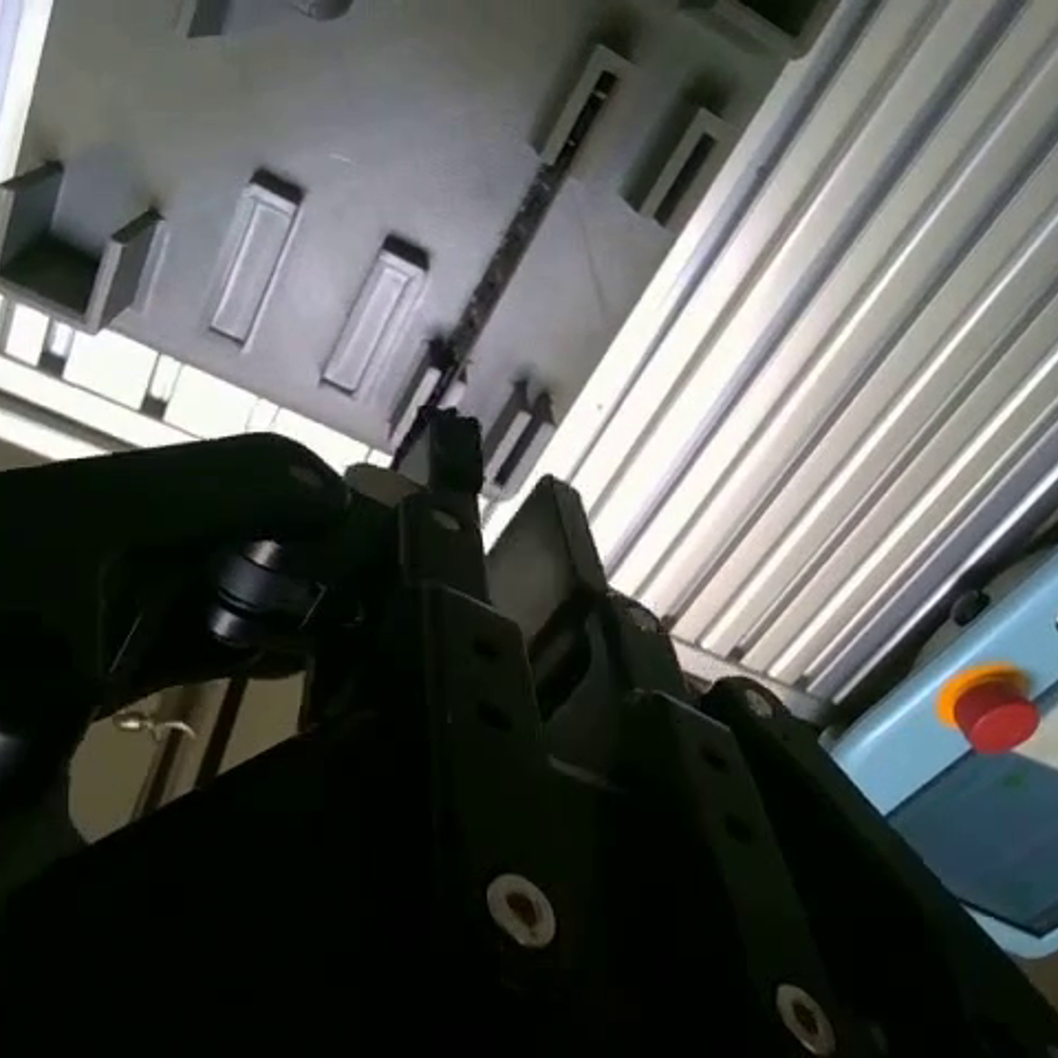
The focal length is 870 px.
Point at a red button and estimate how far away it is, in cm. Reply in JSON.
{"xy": [997, 717], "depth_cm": 34.7}
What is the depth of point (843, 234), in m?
0.307
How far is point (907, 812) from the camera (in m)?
0.404
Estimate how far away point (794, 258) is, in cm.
31.1
